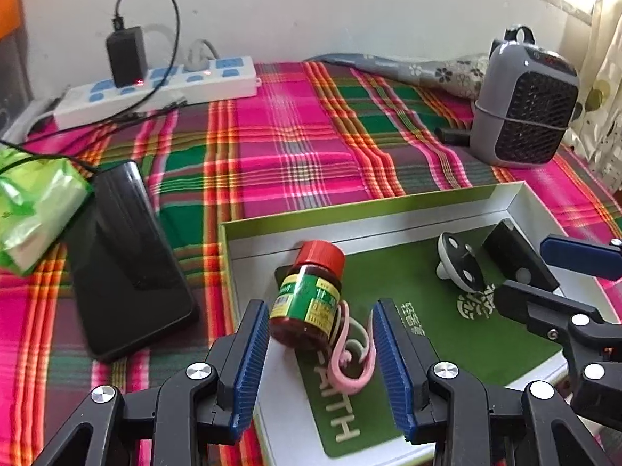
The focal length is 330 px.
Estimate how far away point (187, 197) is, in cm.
23.0
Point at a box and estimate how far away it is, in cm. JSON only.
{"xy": [258, 246], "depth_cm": 19.7}
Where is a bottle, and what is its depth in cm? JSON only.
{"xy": [303, 313], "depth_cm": 14.8}
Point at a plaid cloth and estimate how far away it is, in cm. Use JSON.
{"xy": [320, 136], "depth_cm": 30.6}
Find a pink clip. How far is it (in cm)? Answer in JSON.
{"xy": [341, 354], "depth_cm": 15.0}
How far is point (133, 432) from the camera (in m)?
0.061
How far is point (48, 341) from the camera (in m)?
0.145
